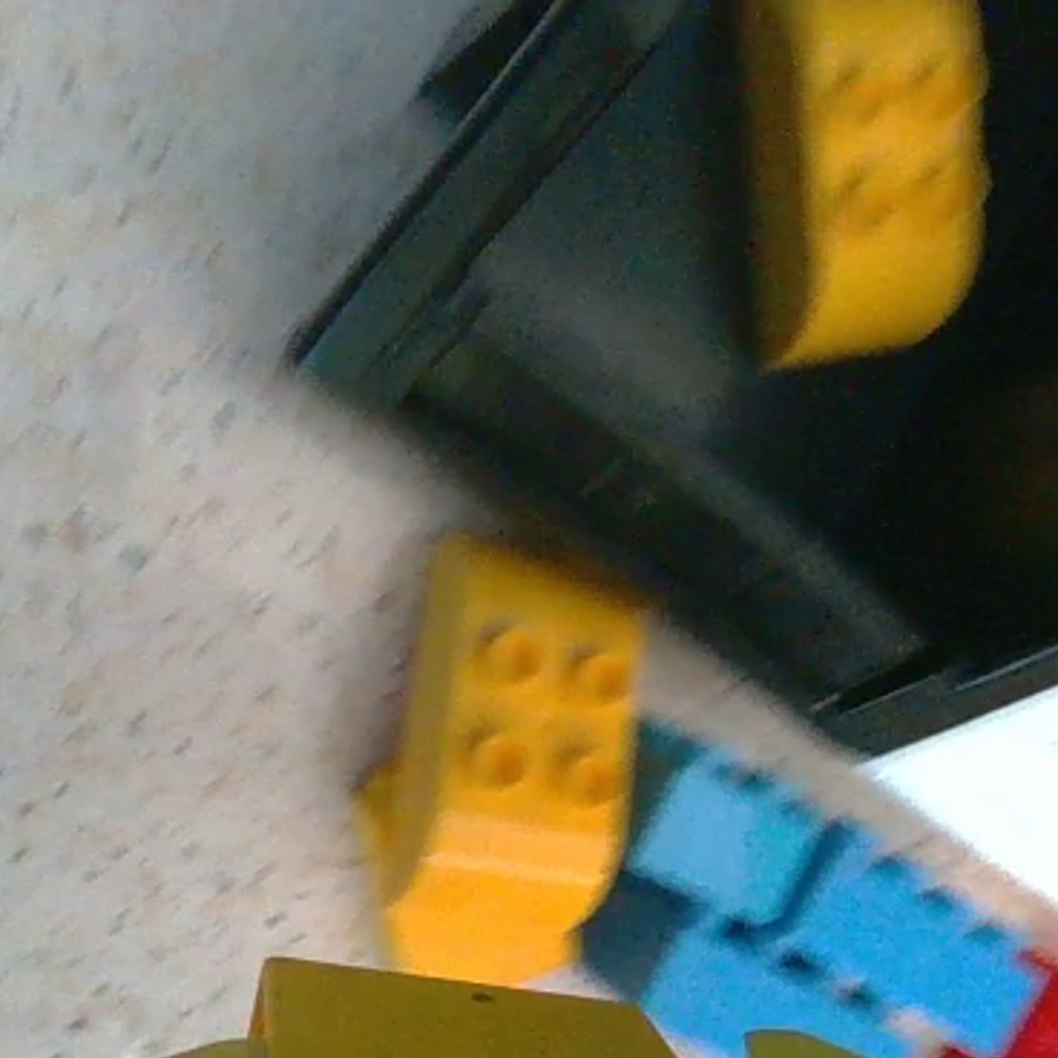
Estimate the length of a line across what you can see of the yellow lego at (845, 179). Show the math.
Real size ≈ 3.9 cm
Edges: (751, 184), (984, 174)
Size in pixels = sqrt((984 - 751)^2 + (184 - 174)^2) = 233 px
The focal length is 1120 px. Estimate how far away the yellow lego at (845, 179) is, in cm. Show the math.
Distance from the camera = focal length * real size / size in pixels = 1120 * 3.9 / 233 = 18.7 cm
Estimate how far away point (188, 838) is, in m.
0.187
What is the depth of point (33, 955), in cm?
18.1
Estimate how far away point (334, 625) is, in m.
0.189
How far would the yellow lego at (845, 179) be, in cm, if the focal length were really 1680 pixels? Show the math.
Distance from the camera = focal length * real size / size in pixels = 1680 * 3.9 / 233 = 28.1 cm
